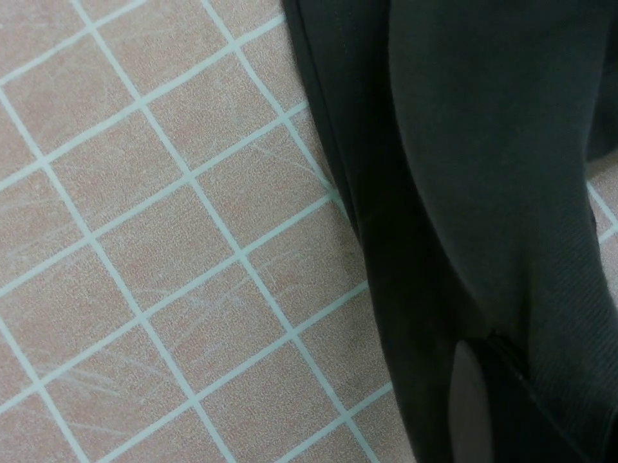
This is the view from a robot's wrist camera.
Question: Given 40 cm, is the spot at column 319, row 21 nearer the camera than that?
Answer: yes

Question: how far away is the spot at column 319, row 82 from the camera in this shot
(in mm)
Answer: around 259 mm

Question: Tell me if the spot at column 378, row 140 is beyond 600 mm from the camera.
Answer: no

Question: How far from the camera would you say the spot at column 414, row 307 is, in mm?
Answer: around 239 mm

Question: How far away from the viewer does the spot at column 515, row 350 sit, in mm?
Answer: around 110 mm

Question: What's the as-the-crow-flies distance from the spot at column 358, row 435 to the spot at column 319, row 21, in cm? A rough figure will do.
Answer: around 18 cm

